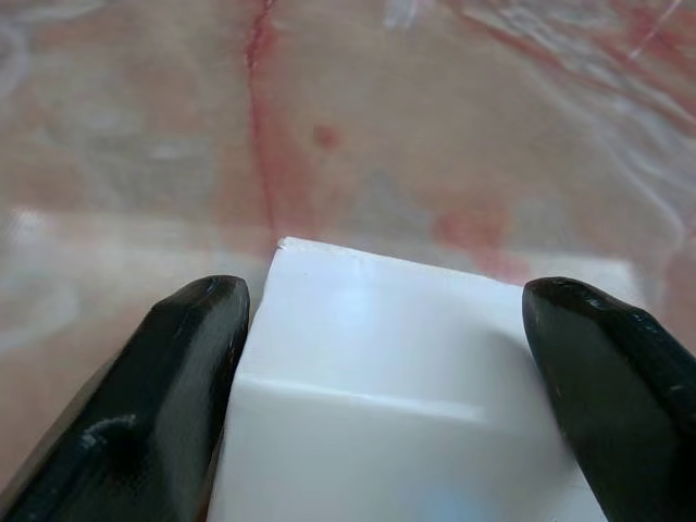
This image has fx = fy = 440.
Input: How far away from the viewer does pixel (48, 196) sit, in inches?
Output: 5.2 inches.
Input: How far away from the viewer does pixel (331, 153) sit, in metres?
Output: 0.165 metres.
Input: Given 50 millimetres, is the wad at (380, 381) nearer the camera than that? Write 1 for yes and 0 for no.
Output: 0
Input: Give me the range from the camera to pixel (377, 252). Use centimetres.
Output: 14.2 centimetres.
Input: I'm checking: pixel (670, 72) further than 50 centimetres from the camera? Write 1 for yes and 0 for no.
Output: 0
